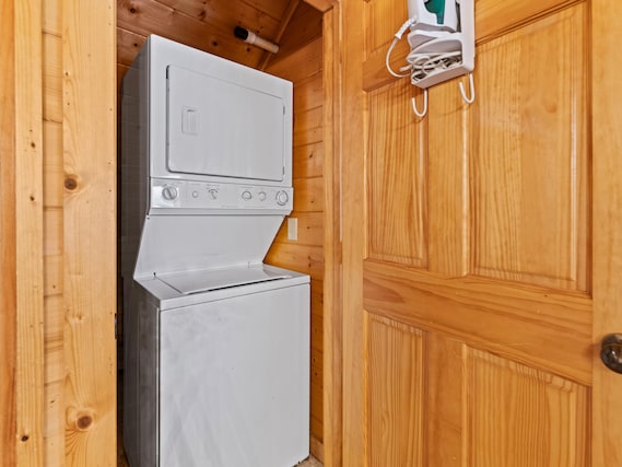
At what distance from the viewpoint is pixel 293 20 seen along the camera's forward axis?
2063 mm

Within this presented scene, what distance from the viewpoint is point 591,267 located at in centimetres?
75

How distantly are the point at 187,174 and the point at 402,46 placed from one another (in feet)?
3.40

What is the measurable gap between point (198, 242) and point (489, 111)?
1.40 metres

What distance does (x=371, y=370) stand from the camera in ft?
4.22

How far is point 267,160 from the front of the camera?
1.82 m

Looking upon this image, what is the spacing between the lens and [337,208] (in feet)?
4.66

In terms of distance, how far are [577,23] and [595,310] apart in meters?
0.65

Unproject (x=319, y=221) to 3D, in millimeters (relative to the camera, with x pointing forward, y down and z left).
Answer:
(1869, -69, -47)

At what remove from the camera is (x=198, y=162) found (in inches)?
60.4

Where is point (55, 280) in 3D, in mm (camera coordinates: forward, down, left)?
(749, 112, 610)

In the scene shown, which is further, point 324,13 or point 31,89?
point 324,13

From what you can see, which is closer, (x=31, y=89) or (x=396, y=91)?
(x=31, y=89)

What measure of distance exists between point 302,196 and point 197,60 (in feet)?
2.95

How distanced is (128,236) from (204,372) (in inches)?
30.5

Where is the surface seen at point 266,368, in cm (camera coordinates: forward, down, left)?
(164, 68, 23)

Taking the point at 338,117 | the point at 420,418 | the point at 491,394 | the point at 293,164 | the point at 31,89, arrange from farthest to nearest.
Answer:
the point at 293,164 > the point at 338,117 > the point at 420,418 > the point at 491,394 > the point at 31,89

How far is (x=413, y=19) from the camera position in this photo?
3.04 feet

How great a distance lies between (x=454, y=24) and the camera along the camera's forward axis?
0.91 m

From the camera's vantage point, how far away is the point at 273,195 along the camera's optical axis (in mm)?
1850

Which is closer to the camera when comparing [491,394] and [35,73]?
[35,73]

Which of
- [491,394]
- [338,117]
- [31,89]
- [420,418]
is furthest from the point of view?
[338,117]

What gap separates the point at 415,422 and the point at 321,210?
1101 mm
